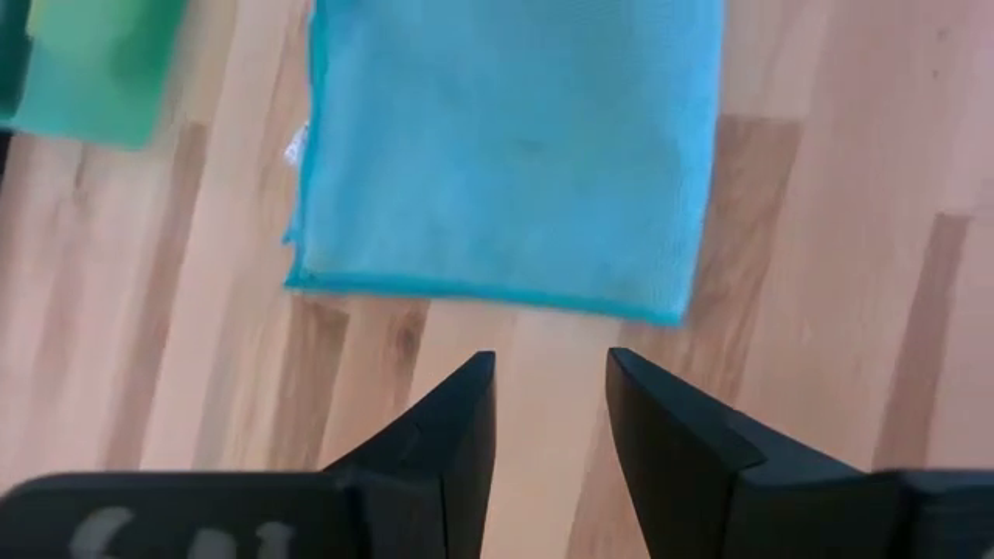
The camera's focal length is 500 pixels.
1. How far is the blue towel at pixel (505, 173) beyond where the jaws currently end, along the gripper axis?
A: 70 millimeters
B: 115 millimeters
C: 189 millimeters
B
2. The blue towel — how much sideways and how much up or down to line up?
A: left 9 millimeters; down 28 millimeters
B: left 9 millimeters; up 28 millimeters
B
